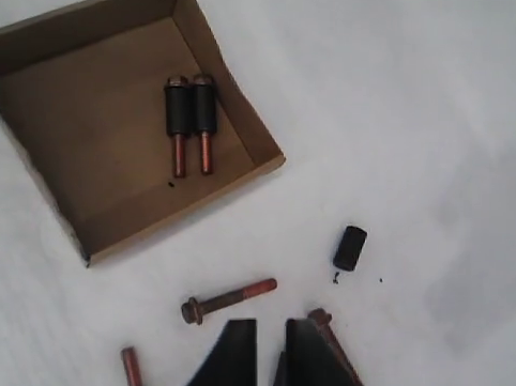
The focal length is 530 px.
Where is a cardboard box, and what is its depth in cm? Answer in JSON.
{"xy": [75, 144], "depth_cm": 38.0}
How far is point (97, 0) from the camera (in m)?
0.36
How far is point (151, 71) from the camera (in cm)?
41.0
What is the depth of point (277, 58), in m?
0.46
